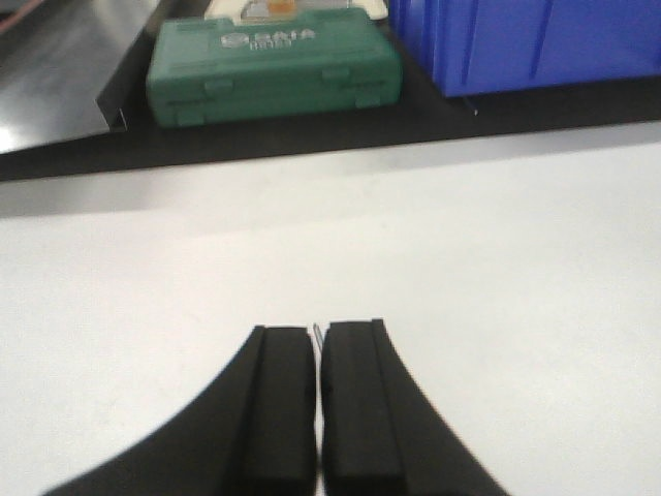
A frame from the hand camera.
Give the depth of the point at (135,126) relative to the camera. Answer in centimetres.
around 69.8 centimetres
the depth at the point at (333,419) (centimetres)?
around 8.0 centimetres
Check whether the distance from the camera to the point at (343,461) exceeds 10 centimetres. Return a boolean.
false
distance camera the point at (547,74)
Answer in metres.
around 0.730 metres
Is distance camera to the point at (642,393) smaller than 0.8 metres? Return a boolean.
true
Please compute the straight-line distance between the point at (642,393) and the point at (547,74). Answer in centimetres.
around 48.4 centimetres
